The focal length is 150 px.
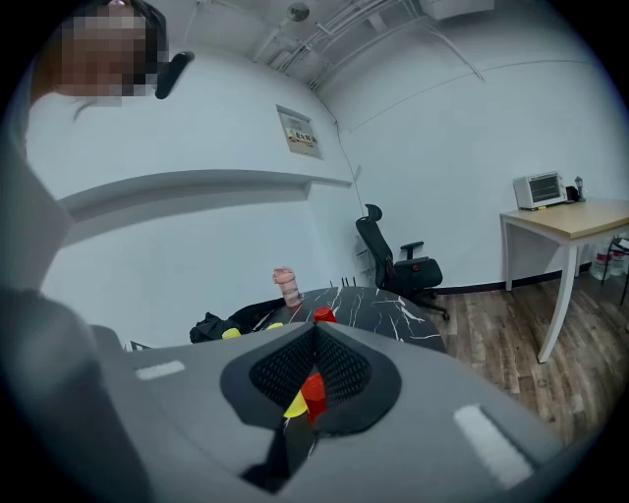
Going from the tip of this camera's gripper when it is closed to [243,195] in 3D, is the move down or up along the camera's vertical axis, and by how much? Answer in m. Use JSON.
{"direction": "up", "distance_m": 0.404}

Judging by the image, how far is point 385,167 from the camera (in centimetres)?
137.0

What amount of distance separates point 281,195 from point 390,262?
1.03 m

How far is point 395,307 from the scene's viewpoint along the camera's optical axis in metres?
0.39

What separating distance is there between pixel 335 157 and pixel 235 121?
1058 millimetres

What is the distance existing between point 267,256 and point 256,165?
0.57 metres

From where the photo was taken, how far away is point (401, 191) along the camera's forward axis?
1.34 meters

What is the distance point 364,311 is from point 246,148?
103.6 centimetres

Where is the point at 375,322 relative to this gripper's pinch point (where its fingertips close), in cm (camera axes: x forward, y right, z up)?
(25.0, 16.5, -14.3)

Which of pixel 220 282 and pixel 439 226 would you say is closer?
pixel 220 282

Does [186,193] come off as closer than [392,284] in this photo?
Yes

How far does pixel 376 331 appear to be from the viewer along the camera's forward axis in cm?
32.2

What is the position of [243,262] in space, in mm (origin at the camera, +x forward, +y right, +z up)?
(819, -430, -81)

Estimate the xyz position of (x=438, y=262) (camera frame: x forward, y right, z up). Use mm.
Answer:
(1257, 1244, -139)

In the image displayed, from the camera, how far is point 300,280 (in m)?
1.09

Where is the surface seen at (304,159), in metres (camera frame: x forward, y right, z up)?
(1.096, -0.099, 0.727)

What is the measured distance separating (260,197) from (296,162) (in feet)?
1.27

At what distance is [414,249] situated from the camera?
1396 mm

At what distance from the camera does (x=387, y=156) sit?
132.2 cm

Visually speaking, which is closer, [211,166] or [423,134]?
[211,166]

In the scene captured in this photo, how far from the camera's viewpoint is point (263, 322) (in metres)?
0.54

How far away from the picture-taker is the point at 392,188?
1.39 m

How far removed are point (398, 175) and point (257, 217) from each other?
4.589 ft

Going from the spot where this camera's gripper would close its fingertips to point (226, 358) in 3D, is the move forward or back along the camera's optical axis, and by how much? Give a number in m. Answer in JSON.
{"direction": "back", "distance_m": 0.056}

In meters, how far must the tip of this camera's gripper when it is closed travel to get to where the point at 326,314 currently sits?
0.27

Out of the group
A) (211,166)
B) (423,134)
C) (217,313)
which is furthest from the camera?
(423,134)

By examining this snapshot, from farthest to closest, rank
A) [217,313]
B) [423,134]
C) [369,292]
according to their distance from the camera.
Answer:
[423,134] > [217,313] > [369,292]
